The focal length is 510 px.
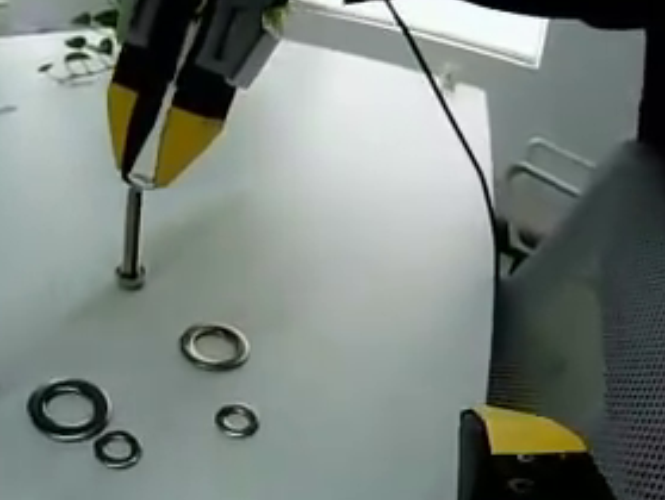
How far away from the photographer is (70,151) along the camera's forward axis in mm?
446

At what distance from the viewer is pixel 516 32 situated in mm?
2165

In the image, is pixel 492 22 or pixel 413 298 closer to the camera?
pixel 413 298

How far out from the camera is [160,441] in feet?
0.639

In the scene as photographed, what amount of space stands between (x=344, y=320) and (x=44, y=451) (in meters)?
0.194

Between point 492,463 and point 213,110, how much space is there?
0.646 feet

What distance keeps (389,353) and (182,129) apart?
173 mm

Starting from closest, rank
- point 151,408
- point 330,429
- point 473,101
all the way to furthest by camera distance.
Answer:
1. point 151,408
2. point 330,429
3. point 473,101

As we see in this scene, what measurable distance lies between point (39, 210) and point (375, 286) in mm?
255

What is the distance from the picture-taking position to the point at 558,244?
1.167ft

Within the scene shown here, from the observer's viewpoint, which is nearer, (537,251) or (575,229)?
(575,229)

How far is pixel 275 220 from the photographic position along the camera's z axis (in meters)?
0.418

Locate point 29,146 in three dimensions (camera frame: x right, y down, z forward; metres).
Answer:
(-0.301, -0.103, 0.434)

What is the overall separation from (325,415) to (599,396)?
144 mm

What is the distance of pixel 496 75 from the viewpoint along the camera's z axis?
87.18 inches

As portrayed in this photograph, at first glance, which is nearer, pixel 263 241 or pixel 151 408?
pixel 151 408

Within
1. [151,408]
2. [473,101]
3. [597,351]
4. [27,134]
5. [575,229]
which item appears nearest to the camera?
[151,408]

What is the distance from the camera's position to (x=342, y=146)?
2.195 ft

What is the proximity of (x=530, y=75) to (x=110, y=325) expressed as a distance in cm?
234.6

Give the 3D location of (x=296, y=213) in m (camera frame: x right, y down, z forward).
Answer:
(-0.031, -0.032, 0.440)

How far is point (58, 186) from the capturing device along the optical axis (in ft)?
1.220

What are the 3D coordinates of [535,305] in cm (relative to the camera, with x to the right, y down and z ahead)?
(14.6, 4.1, 34.0)

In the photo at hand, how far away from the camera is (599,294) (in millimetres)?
283
